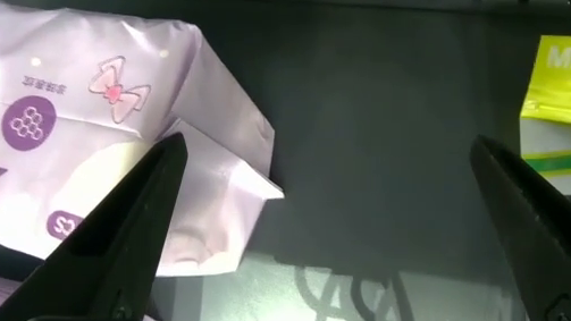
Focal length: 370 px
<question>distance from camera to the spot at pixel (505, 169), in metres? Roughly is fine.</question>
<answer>~0.10 m</answer>
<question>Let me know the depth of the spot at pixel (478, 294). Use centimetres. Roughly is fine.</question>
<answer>~18 cm</answer>
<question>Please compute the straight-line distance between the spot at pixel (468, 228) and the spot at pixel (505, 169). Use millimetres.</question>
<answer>~99 mm</answer>
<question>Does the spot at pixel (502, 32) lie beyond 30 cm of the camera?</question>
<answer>no</answer>
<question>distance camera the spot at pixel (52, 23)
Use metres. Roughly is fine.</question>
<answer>~0.14 m</answer>
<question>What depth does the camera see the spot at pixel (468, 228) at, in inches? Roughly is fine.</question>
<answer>~7 in</answer>
